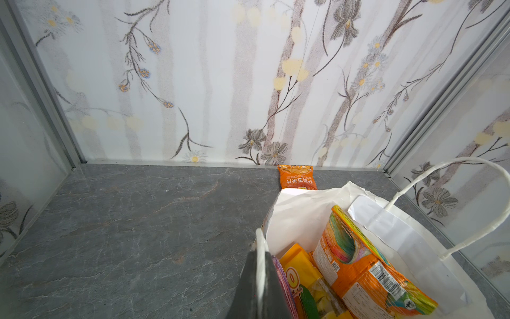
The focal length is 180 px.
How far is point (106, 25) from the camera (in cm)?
36.4
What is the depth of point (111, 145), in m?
0.511
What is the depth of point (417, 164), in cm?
76.4
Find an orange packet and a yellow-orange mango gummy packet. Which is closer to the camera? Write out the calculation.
Orange packet: pixel (296, 175), depth ≈ 60.1 cm
Yellow-orange mango gummy packet: pixel (378, 294), depth ≈ 22.1 cm
Compare the depths: 22.1 < 60.1
Answer: yellow-orange mango gummy packet
